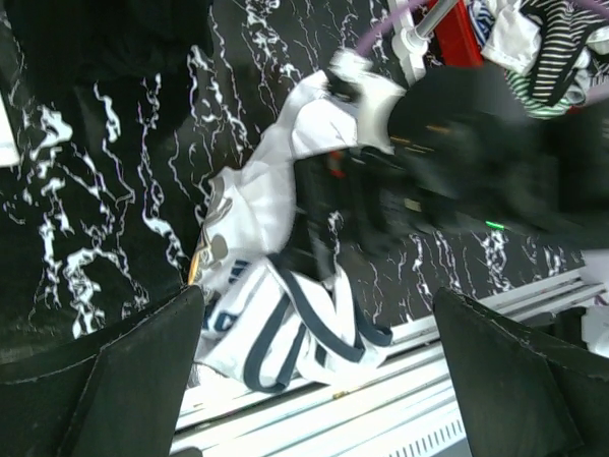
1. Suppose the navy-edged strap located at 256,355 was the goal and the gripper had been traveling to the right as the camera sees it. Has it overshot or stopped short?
overshot
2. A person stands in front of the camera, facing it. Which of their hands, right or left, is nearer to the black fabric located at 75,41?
right
